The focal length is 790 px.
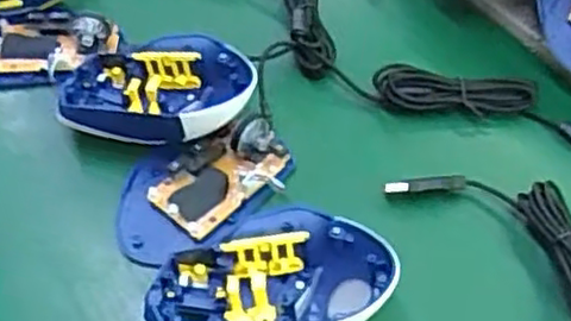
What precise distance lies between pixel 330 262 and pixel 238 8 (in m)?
0.231

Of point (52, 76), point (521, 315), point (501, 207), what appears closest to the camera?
point (521, 315)

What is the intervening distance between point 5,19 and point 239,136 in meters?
0.204

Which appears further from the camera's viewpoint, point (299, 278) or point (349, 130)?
point (349, 130)

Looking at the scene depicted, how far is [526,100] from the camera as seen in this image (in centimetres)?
48.1

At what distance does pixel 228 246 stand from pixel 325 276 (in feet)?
0.173

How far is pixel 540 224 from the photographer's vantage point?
0.425 meters

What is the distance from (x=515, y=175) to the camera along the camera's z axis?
45.3 cm

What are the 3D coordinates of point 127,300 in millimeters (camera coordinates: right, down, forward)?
(-83, 73, 423)

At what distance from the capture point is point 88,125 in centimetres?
46.4

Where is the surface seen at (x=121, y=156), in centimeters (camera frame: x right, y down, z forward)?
(-9.9, -0.3, 48.1)

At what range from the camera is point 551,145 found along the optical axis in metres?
0.469

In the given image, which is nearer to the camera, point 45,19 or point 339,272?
point 339,272

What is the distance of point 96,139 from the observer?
0.486 metres

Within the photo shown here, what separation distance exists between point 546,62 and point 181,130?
0.246 m

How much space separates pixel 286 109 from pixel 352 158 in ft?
0.182

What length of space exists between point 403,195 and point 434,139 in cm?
4.7

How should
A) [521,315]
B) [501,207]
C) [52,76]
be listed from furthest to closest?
[52,76] > [501,207] > [521,315]

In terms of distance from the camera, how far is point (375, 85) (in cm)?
49.8

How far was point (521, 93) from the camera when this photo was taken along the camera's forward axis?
48.2cm

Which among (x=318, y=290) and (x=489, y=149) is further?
(x=489, y=149)

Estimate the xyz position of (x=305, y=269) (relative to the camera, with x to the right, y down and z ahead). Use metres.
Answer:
(0.010, 0.057, 0.414)

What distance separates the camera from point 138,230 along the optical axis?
1.459 feet
